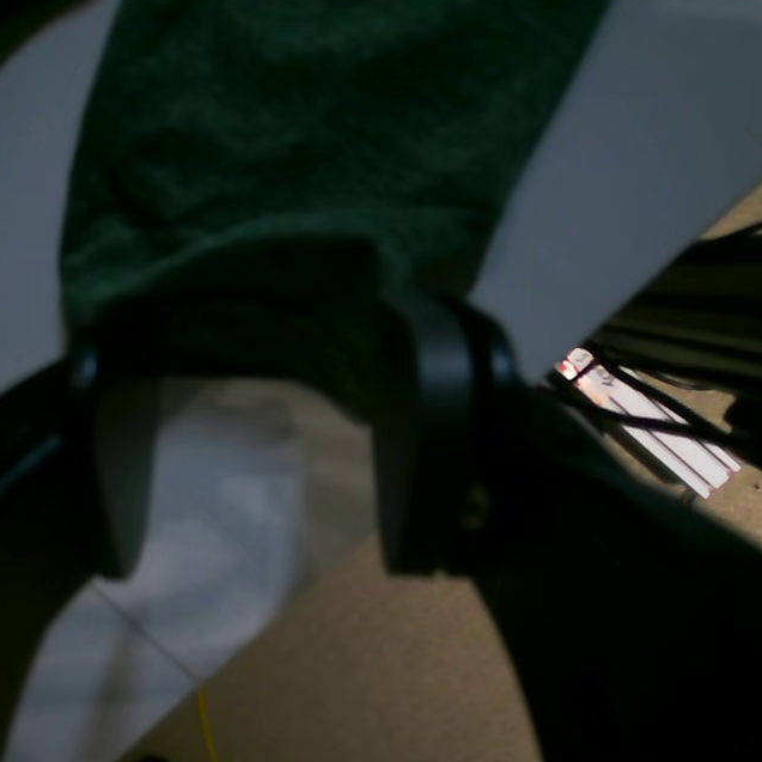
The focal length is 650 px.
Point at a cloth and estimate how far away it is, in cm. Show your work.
Location: (325, 101)
Endpoints: (93, 90), (507, 195)
Size in the image = √((507 - 93)² + (195 - 90)²) = 427 px
Physical size ≈ 10.1 cm
Distance from the camera = focal length · physical size / size in the image = 650 · 10.1 / 427 = 15.4 cm
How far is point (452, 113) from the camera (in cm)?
14.8
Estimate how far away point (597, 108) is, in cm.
14.6
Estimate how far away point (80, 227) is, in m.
0.16
